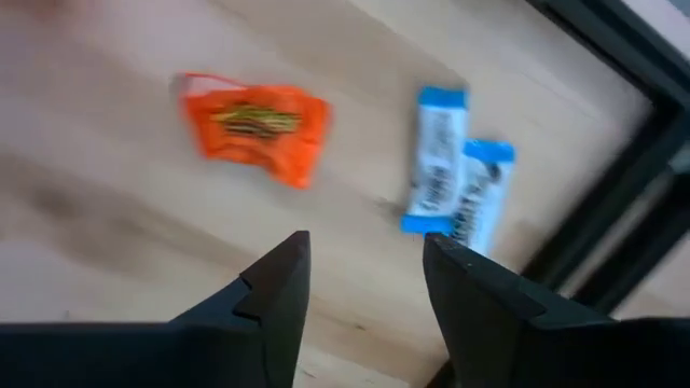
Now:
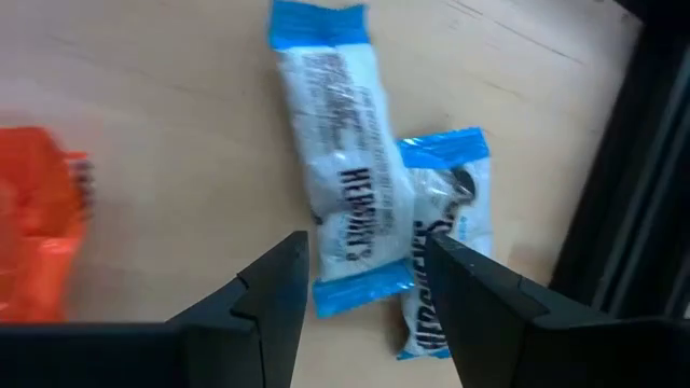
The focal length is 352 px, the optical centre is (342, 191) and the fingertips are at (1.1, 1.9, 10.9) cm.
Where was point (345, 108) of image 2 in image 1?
[445, 137]
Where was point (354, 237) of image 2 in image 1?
[430, 198]
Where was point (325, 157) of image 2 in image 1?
[428, 158]
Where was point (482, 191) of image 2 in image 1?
[503, 180]
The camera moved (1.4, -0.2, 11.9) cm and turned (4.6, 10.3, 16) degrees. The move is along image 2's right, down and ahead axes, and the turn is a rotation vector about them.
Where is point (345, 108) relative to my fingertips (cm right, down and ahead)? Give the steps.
Match in image 1: (445, 137)
Lens distortion: small
Without the rotation = (445, 137) rotated by (-4.6, -10.3, -16) degrees = (365, 150)
Parallax in y = 150 − 108 = 42 px
Pixels from centre = 150 − 191 = -41 px
Depth = (focal length × move down − pixels from centre × move ahead) / parallax = (352 × (-0.2) − (-41) × 11.9) / 42 = (-70.4 − (-487.9)) / 42 = 417.5 / 42 = 9.9 cm
Right of the camera = (x − centre x) × depth / focal length = (345 − 342) × 9.9 / 352 = 0.1 cm
Down from the camera = (y − centre y) × depth / focal length = (108 − 191) × 9.9 / 352 = -2.3 cm
Offset = (right, down, depth) − fingertips = (0.1, -2.3, 9.9) − (1.1, 1.9, 10.9) = (-1.0, -4.2, -1.0) cm
Between the fingers? no
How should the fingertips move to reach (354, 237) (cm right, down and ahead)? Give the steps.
Match in image 1: (430, 198)
Lens distortion: small
Without the rotation = (430, 198) rotated by (-4.6, -10.3, -16) degrees = (368, 210)
Parallax in y = 210 − 237 = -27 px
Pixels from centre = 210 − 191 = 19 px
Depth = (focal length × move down − pixels from centre × move ahead) / parallax = (352 × (-0.2) − 19 × 11.9) / (-27) = (-70.4 − 226.1) / (-27) = -296.5 / (-27) = 11.0 cm
Right of the camera = (x − centre x) × depth / focal length = (354 − 342) × 11.0 / 352 = 0.4 cm
Down from the camera = (y − centre y) × depth / focal length = (237 − 191) × 11.0 / 352 = 1.4 cm
Offset = (right, down, depth) − fingertips = (0.4, 1.4, 11.0) − (1.1, 1.9, 10.9) = (-0.7, -0.5, 0.1) cm
Between the fingers? yes
